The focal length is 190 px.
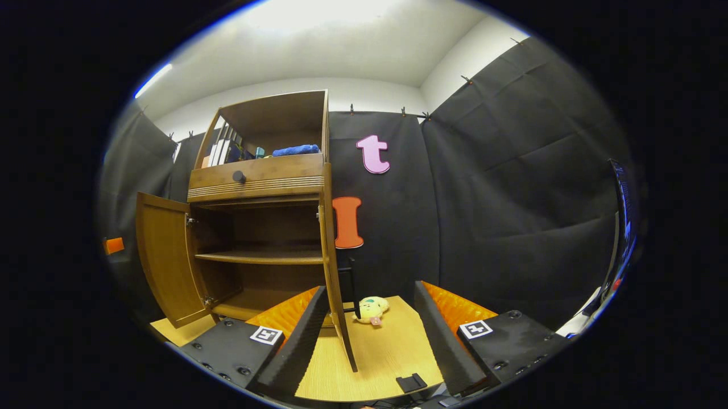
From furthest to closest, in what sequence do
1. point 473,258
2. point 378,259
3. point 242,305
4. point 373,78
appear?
1. point 373,78
2. point 378,259
3. point 473,258
4. point 242,305

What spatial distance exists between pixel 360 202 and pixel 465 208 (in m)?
0.632

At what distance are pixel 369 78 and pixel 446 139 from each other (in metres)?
2.142

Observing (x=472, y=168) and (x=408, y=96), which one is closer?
(x=472, y=168)

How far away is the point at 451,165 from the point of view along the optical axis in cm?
105.5

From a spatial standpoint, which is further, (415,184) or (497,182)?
(415,184)

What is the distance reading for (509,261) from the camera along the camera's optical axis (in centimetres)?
61.4

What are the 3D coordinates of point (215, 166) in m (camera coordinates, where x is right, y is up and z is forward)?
(-0.601, 0.193, 0.528)

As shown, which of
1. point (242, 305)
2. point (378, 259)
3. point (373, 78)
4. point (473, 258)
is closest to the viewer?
point (242, 305)

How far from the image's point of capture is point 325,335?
563mm

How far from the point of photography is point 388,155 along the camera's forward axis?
1.201 metres

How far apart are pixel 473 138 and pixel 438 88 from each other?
187.6 cm

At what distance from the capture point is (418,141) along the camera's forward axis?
1.247m

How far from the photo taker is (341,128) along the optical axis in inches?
46.66

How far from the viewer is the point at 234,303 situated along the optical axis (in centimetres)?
61.7

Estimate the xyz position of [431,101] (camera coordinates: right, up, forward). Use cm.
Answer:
(98.0, 180.7, 213.9)

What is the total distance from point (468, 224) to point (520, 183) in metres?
0.403

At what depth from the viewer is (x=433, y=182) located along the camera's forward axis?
3.889 ft

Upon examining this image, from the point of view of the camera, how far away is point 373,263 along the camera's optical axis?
3.504 ft

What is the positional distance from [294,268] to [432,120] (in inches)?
61.48

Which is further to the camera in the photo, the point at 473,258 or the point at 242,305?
the point at 473,258

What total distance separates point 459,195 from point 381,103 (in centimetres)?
203.4

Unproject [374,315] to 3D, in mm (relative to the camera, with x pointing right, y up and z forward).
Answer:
(39, -547, 691)
